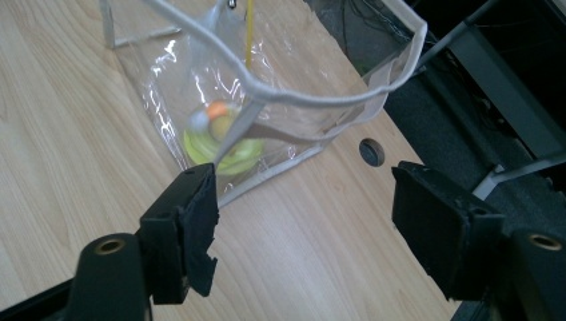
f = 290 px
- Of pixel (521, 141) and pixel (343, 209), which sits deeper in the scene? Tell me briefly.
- Farther: pixel (521, 141)
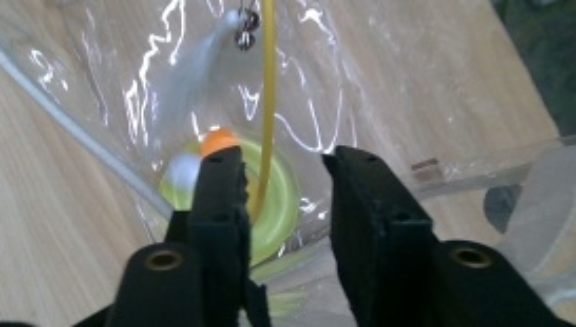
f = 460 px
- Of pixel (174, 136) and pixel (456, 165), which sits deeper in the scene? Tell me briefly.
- Farther: pixel (456, 165)
